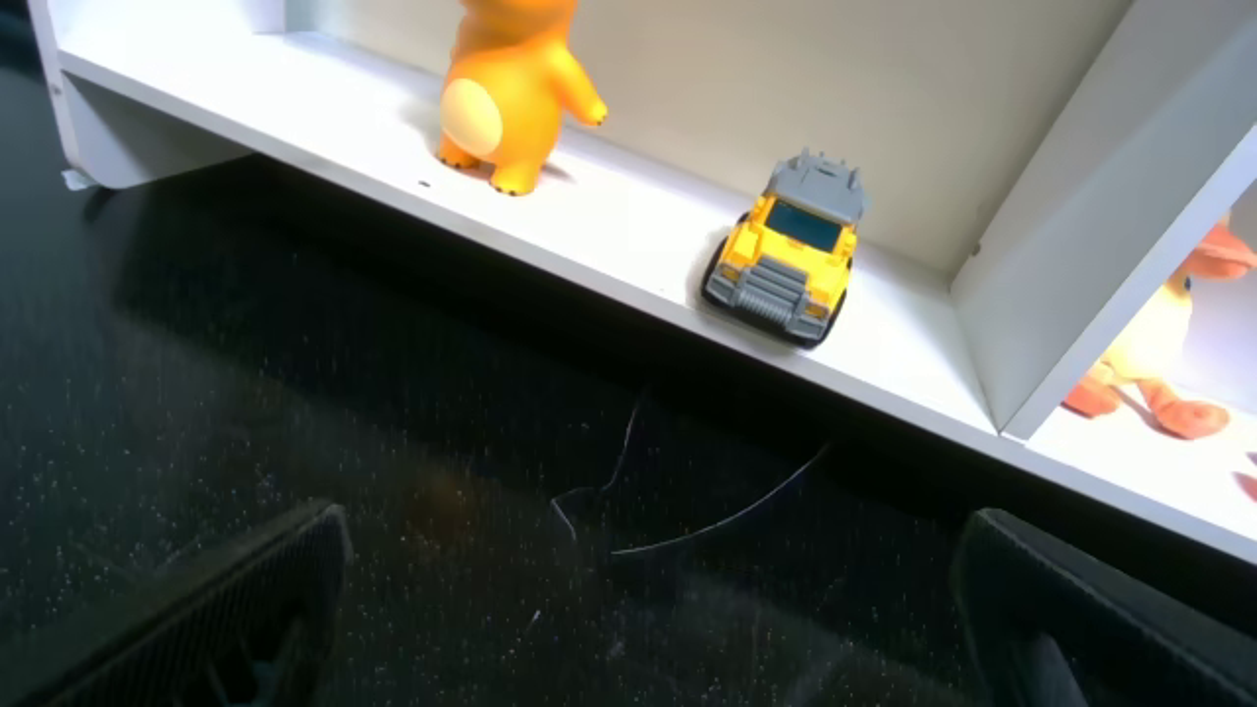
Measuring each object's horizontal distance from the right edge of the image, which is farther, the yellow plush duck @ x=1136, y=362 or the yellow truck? the yellow truck
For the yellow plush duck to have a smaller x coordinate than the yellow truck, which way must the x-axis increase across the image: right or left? left
